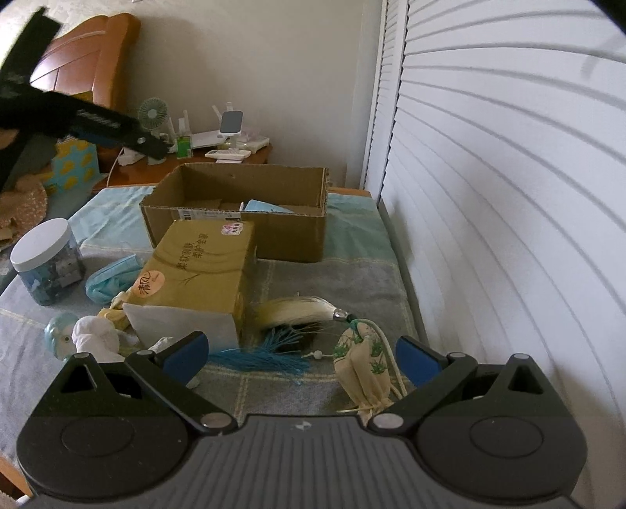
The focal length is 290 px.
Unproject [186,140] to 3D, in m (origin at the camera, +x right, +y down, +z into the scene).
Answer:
(-0.355, -0.393, 0.782)

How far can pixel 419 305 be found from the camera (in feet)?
1.017

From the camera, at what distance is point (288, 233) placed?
31.8 centimetres

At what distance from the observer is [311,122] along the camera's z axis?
3.044ft

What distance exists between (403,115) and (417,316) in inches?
12.36

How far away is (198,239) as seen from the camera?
0.270 meters

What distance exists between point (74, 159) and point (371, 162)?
97.8cm

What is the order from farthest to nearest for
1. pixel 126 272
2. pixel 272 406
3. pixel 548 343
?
pixel 126 272 > pixel 272 406 > pixel 548 343

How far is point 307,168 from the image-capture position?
402 millimetres

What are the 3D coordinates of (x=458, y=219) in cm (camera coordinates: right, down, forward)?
(13.8, -4.4, 23.0)

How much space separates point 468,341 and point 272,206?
27.2 cm

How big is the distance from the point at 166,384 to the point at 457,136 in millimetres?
287

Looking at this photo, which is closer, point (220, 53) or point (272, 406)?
point (272, 406)

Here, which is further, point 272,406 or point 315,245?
point 315,245

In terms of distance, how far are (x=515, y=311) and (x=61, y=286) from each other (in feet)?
1.529

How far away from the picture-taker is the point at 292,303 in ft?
0.828

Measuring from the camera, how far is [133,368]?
7.1 cm

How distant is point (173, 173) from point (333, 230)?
0.250 meters

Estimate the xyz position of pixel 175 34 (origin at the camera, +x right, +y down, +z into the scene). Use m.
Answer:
(-0.453, -0.836, 0.712)

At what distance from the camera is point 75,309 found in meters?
0.264

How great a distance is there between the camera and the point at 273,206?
363 millimetres

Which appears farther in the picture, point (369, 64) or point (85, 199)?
point (369, 64)

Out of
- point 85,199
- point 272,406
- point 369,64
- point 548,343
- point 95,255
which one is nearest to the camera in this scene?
point 548,343
